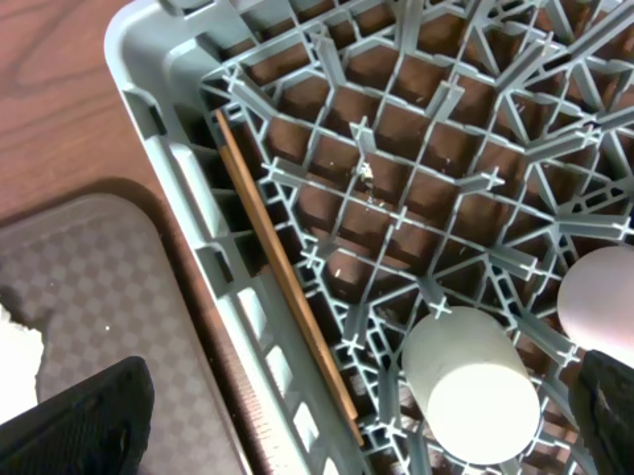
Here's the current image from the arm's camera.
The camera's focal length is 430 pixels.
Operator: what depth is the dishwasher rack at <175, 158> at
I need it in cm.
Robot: Depth: 25.2 cm.
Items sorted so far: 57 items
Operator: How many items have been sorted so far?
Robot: A total of 57 items have been sorted so far.
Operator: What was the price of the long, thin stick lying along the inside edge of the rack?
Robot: The photo cannot show its price.
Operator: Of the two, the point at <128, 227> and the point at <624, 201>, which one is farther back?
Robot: The point at <128, 227>, it's more distant.
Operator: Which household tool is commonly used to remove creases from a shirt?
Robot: A clothes iron.
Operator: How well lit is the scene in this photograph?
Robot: The scene is fairly well lit, with bright highlights on some of the pale surfaces.
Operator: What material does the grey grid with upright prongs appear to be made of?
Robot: The grey grid appears to be made of plastic.
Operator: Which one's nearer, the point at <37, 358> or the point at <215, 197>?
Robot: It looks like the point at <215, 197> is nearer.
